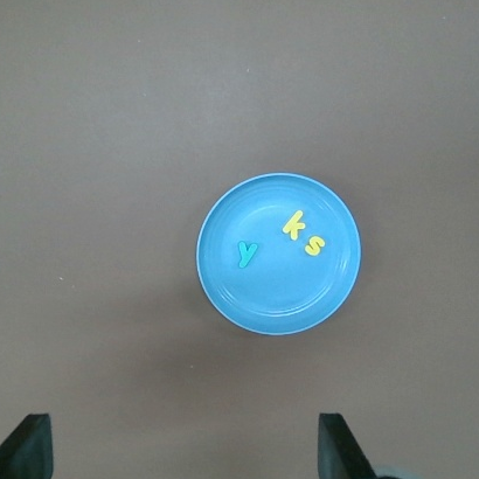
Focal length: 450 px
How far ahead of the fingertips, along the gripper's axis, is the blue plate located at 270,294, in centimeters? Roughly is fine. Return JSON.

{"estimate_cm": 40}

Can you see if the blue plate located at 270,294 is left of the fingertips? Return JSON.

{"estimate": false}

